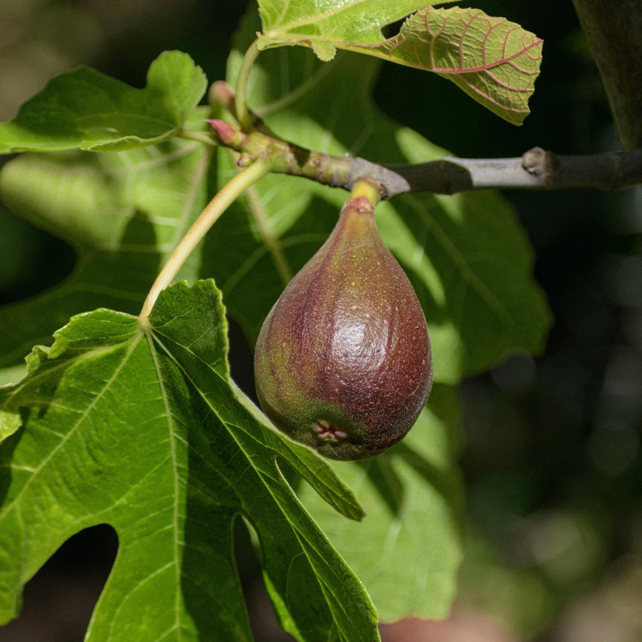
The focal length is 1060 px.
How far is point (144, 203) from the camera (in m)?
0.34
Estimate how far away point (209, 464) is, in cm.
28.0
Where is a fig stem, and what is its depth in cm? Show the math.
Location: (202, 228)
Edges: (138, 317), (257, 160)
Size in pixels = √((257 - 138)² + (317 - 160)²) = 197 px
Physical size ≈ 5.0 cm
Depth = focal length · physical size / size in pixels = 1060 · 5.0 / 197 = 26.9 cm
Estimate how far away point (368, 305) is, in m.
0.25
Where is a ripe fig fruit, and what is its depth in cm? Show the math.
Location: (346, 346)
Edges: (335, 458), (360, 196)
Size in pixels = √((360 - 335)² + (458 - 196)²) = 263 px
Physical size ≈ 6.1 cm
Depth = focal length · physical size / size in pixels = 1060 · 6.1 / 263 = 24.6 cm
